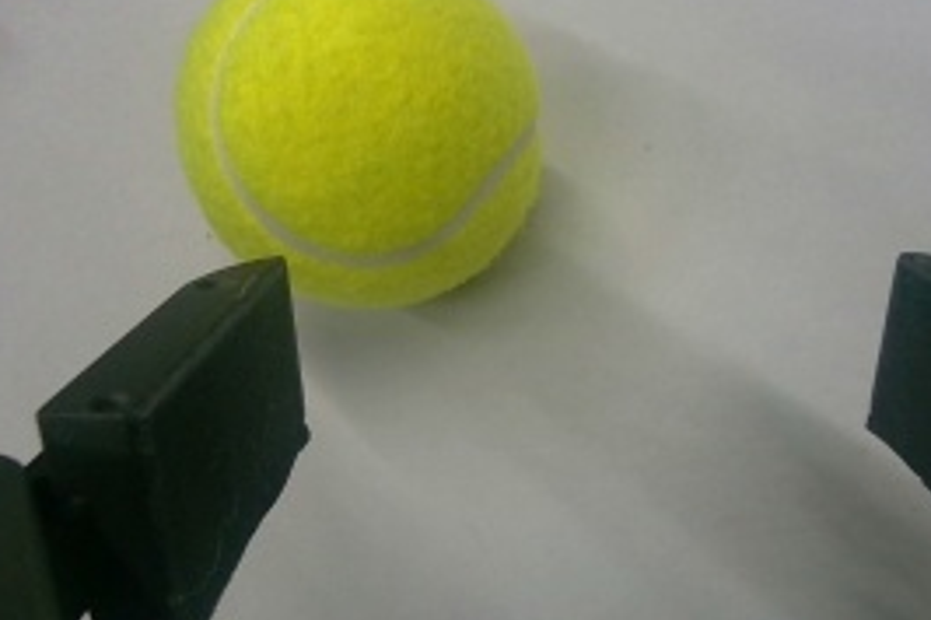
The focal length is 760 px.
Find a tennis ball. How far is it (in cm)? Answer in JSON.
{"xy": [362, 120], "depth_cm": 11.2}
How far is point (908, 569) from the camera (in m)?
0.113
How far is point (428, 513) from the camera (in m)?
0.140
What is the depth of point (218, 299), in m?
0.085
